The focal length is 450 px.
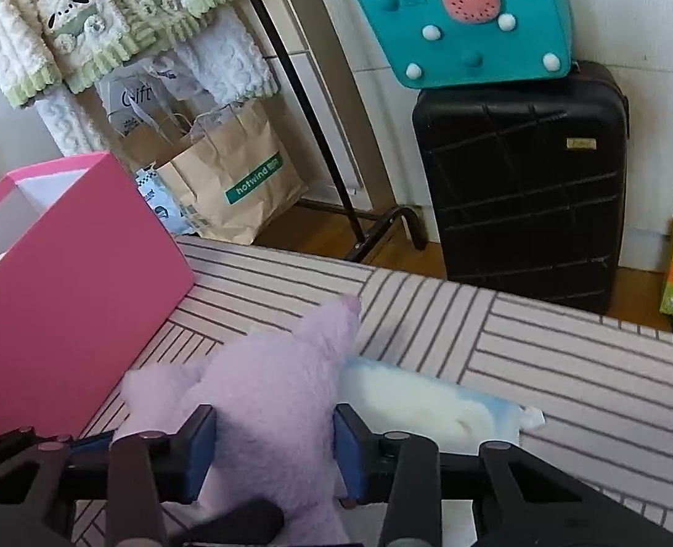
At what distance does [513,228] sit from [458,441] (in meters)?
0.664

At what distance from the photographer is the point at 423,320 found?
22.1 centimetres

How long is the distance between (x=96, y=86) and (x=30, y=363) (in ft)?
3.530

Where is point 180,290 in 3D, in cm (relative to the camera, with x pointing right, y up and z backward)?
(-10.1, -1.0, -28.9)

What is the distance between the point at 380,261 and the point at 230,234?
0.397 m

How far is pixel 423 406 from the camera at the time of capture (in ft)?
0.542

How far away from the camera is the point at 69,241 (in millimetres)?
216

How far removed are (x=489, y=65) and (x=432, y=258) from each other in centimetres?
61.7

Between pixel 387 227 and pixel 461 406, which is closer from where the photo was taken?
pixel 461 406

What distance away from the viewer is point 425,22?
24.06 inches

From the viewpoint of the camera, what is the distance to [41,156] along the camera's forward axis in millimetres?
1286

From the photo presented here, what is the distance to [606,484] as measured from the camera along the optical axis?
0.451 ft

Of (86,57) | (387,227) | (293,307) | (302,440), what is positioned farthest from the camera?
(387,227)

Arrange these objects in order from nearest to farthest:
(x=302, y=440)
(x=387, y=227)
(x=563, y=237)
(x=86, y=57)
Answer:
(x=302, y=440), (x=563, y=237), (x=86, y=57), (x=387, y=227)

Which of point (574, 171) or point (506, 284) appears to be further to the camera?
point (506, 284)

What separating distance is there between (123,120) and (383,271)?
1.402m

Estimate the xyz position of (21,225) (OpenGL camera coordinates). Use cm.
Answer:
(-28.6, 5.1, -35.0)

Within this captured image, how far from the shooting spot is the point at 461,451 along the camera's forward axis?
0.486 feet

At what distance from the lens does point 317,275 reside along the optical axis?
0.267 metres

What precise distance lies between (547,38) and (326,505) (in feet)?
2.169

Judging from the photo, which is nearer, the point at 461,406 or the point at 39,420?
the point at 461,406

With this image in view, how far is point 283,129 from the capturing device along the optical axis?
4.184 ft

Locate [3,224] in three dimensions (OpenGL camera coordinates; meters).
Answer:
(-0.296, 0.052, -0.334)
